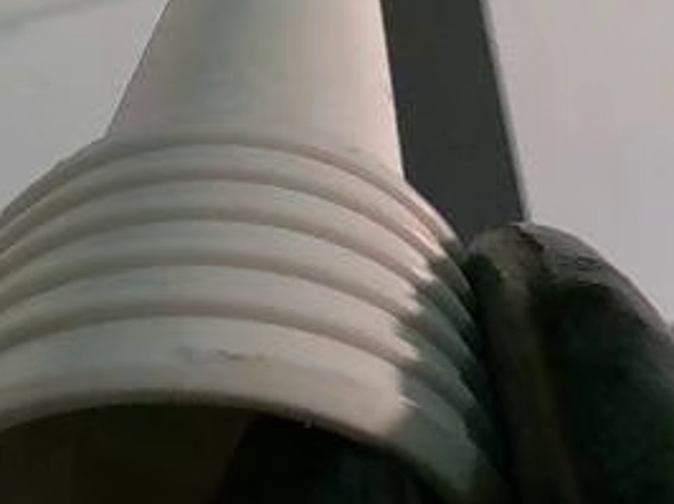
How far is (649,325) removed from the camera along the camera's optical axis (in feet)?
0.243

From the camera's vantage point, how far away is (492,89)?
2.448ft

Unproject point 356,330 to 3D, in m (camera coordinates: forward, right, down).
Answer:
(0.069, 0.001, 0.005)

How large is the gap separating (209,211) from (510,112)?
69.6 centimetres

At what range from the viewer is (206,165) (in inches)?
2.96

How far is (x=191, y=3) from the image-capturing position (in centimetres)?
12.4

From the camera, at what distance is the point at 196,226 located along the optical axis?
0.072 meters

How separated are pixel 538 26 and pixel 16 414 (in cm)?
72.2

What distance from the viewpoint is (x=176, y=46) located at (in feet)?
0.376

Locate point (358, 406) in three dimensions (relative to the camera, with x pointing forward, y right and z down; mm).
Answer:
(65, 1, 10)

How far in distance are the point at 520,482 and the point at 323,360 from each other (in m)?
0.015

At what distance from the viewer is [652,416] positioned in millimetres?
64

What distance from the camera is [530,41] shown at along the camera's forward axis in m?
0.743

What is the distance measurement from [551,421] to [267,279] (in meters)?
0.021

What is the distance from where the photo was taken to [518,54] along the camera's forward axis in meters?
0.741

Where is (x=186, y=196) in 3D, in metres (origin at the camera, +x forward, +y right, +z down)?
(0.073, -0.011, -0.004)
